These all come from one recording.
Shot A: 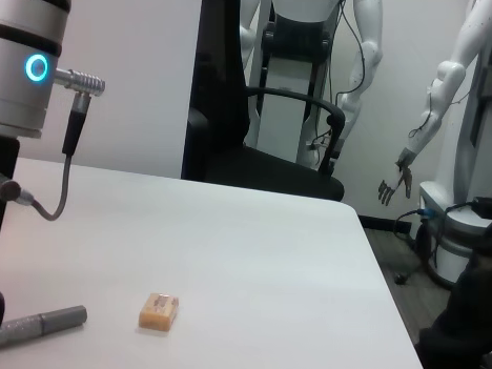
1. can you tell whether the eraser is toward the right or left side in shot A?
Left
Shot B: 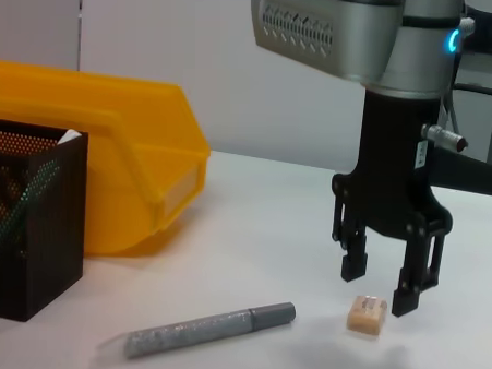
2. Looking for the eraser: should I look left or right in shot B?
Right
